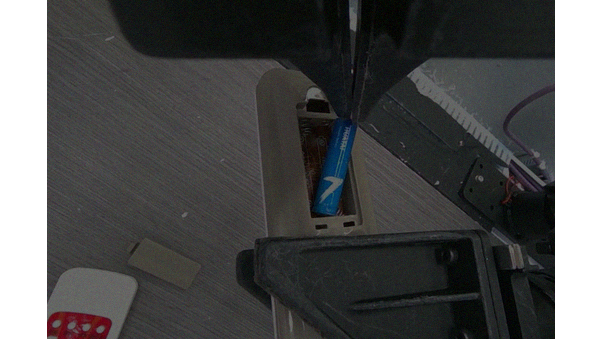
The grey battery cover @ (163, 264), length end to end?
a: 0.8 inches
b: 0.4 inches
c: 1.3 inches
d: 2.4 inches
d

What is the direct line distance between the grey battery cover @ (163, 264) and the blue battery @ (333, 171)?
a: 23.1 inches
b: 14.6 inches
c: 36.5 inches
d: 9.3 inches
d

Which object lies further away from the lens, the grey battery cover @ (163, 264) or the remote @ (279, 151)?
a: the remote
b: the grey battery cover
b

